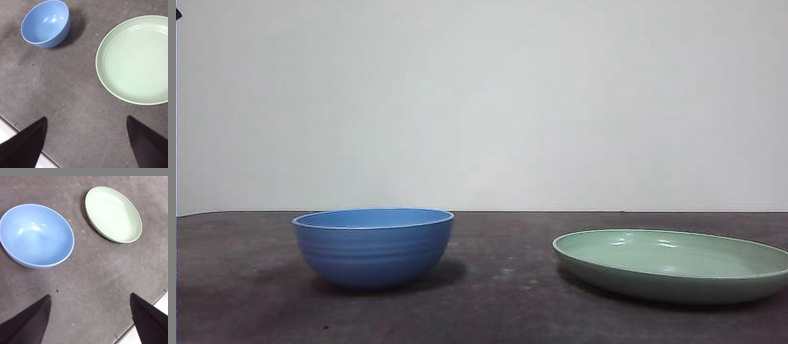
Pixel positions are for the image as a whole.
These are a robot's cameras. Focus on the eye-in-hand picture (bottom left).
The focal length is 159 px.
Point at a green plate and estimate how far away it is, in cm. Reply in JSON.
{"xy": [113, 214], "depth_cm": 50.3}
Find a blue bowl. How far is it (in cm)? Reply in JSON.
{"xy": [36, 235], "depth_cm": 34.0}
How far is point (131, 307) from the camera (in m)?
0.116
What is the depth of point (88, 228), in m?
0.434
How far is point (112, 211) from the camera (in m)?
0.507
